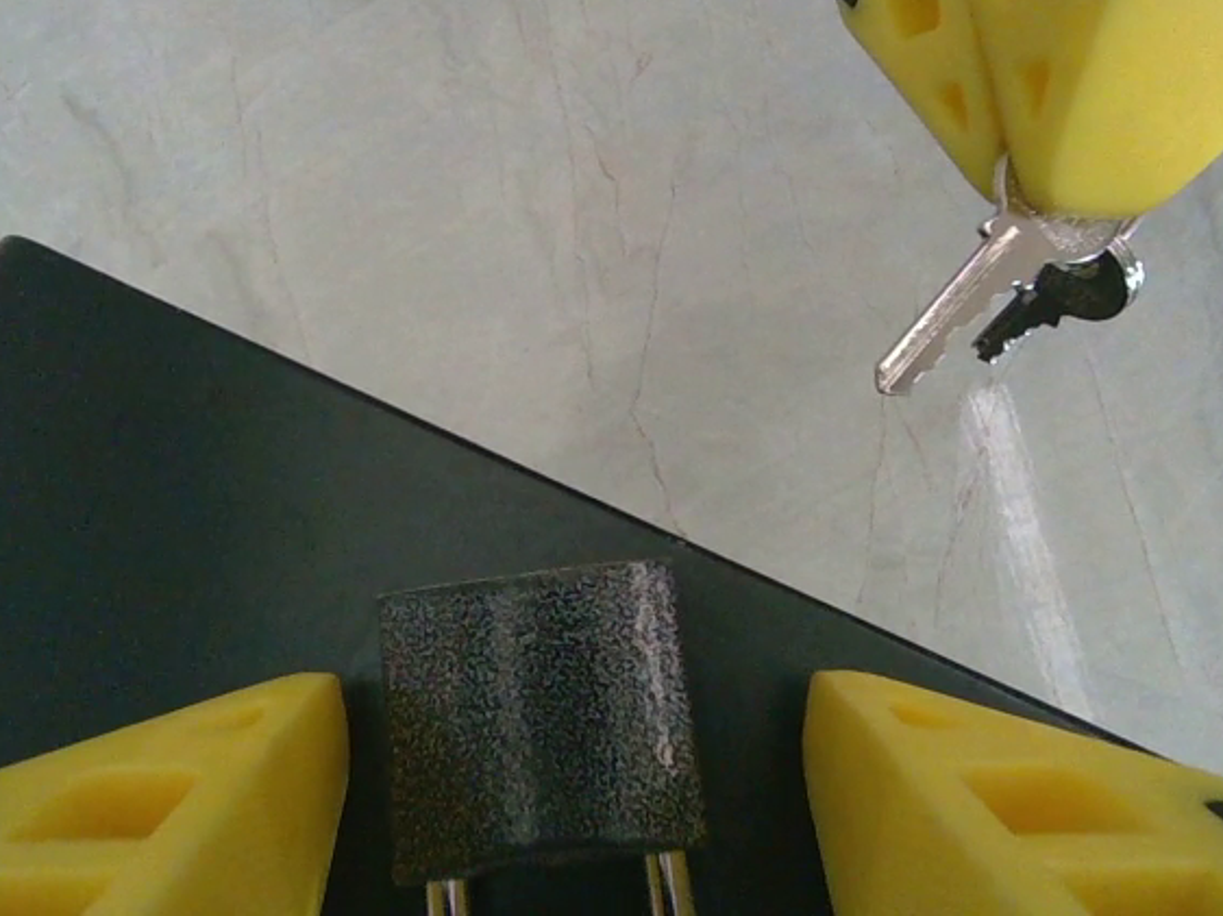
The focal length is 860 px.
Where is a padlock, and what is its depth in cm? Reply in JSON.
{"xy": [538, 721], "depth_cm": 7.9}
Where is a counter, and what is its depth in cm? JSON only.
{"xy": [429, 155], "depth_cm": 32.7}
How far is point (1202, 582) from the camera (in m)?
0.26
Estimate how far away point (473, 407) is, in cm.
29.3
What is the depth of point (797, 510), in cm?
27.6
